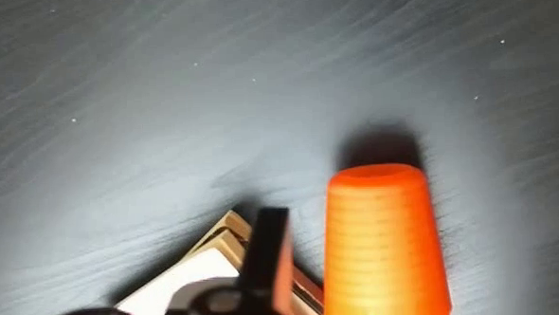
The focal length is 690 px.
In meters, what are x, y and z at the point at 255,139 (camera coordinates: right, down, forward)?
(-0.014, -0.011, 0.436)

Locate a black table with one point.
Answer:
(18, 27)

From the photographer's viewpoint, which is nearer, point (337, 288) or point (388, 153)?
point (337, 288)

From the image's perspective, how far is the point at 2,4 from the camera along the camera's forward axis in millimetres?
433

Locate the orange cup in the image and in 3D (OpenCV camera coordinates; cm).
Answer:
[387,250], at (5.9, 5.0, 37.5)

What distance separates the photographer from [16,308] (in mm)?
491

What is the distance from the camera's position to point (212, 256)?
401mm

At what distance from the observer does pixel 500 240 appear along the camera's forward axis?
0.433 meters

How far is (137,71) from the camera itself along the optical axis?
43.3cm

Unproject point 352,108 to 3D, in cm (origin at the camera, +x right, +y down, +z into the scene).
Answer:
(4.5, -3.0, 42.2)

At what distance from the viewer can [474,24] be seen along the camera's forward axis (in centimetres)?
39.9

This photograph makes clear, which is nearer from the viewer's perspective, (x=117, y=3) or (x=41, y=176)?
(x=117, y=3)

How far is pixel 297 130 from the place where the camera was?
430 mm

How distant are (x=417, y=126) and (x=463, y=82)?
1.52 inches

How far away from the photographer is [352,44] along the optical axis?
16.21 inches

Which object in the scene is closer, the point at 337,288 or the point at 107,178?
the point at 337,288

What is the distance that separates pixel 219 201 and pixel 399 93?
134 millimetres

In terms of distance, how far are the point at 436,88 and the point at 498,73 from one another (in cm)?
3.8

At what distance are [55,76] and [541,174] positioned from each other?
305mm
